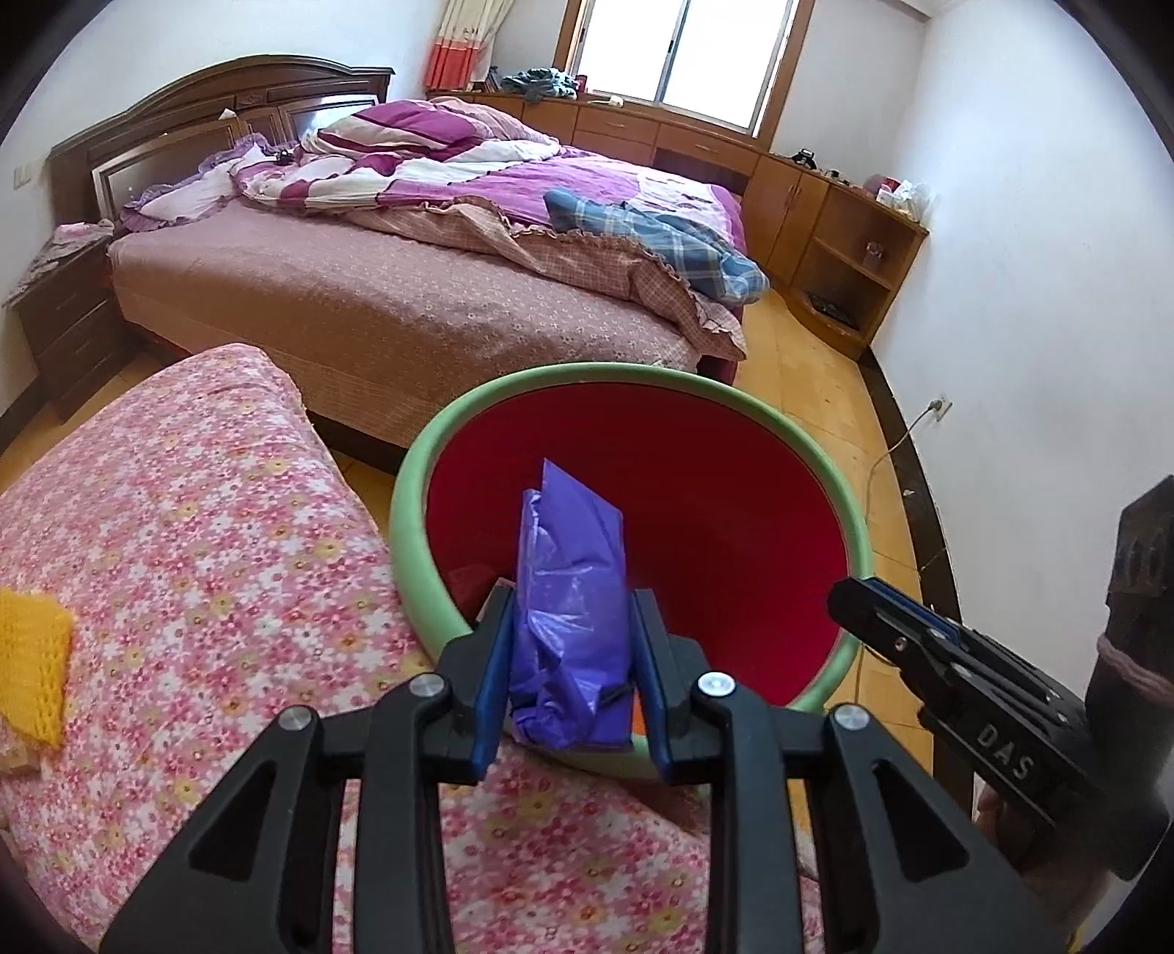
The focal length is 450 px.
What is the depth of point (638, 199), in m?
1.067
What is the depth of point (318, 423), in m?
0.779
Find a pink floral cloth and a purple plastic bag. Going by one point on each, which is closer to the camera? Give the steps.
Pink floral cloth: at (218, 564), depth ≈ 16.0 cm
Purple plastic bag: at (572, 641), depth ≈ 9.7 cm
Compare the depths: 9.7 < 16.0
Closer to the camera: purple plastic bag
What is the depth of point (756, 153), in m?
1.977
